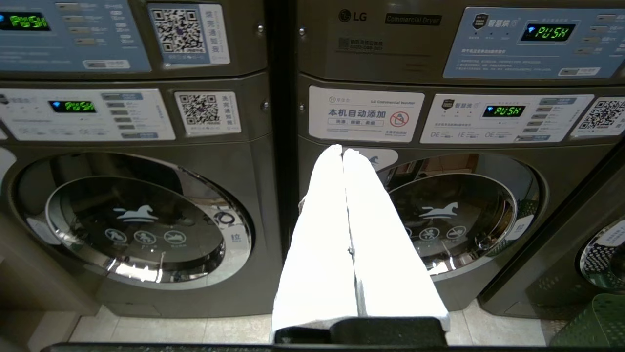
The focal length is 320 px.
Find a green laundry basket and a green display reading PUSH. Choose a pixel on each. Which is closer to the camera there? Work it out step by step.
Green laundry basket: at (595, 330), depth ≈ 94.1 cm
Green display reading PUSH: at (61, 106), depth ≈ 53.9 cm
Compare the depths: 53.9 < 94.1
Closer to the camera: green display reading PUSH
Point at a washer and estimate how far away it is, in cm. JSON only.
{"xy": [485, 140], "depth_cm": 60.0}
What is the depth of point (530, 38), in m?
0.462
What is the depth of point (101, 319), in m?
1.231
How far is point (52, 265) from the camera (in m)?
0.991
